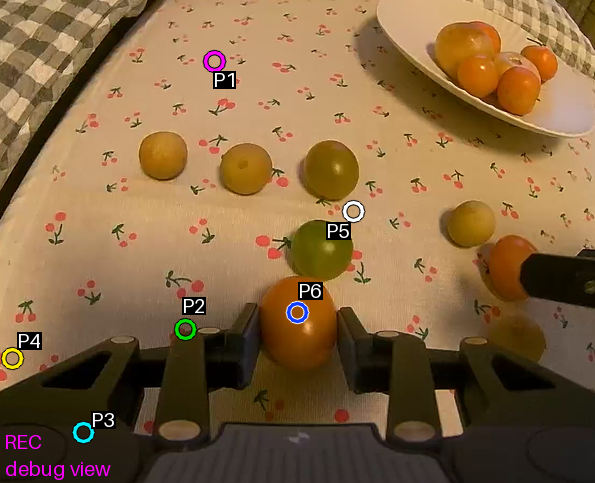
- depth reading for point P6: 13.8 cm
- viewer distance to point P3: 5.6 cm
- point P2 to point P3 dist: 10.5 cm
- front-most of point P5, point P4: Point P4
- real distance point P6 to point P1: 20.9 cm
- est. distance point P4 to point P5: 18.3 cm
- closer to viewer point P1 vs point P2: Point P2
